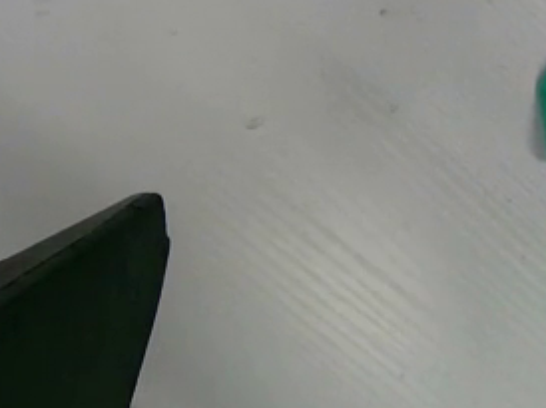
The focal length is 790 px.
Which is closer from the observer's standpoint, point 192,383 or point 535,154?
point 535,154

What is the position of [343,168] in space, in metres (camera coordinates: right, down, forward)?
(0.025, -0.013, 0.281)

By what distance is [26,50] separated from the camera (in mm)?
296

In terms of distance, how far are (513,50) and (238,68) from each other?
0.317ft

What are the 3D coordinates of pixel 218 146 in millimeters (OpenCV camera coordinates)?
(-19, -21, 289)

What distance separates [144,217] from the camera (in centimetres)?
14.4

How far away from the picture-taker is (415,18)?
0.263 m

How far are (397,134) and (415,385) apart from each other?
0.093 meters

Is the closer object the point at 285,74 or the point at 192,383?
the point at 285,74

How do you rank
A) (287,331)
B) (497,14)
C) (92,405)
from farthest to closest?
(287,331), (497,14), (92,405)

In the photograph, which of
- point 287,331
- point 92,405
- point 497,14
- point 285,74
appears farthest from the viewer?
point 287,331

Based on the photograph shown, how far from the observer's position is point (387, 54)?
0.268 metres

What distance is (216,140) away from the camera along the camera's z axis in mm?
289

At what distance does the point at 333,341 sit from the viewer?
0.297 m

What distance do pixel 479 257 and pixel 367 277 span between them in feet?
0.134

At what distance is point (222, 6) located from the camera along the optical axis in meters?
0.277

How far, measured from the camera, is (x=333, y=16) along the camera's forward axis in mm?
269

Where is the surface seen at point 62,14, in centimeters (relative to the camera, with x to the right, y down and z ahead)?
(-7.4, -6.8, 29.0)

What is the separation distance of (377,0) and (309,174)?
2.59 inches

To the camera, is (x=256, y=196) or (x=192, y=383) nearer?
(x=256, y=196)

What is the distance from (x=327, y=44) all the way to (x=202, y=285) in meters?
0.100

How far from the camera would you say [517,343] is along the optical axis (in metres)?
0.282

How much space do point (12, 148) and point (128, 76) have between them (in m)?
0.051
